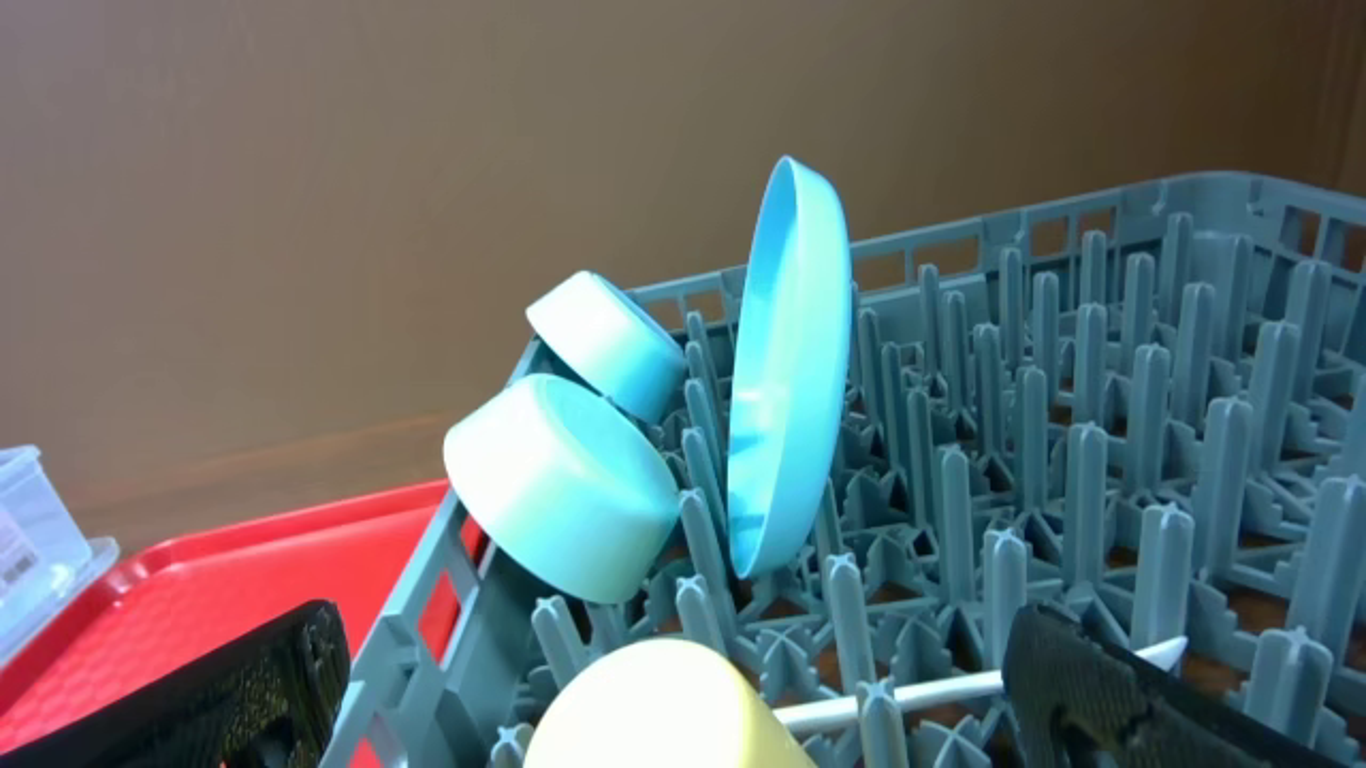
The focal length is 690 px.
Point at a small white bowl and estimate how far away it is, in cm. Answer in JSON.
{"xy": [562, 478], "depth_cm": 28.4}
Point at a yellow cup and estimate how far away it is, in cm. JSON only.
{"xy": [662, 707], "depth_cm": 16.1}
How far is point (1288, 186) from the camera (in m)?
0.418
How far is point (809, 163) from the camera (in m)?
0.565
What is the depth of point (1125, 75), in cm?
53.7
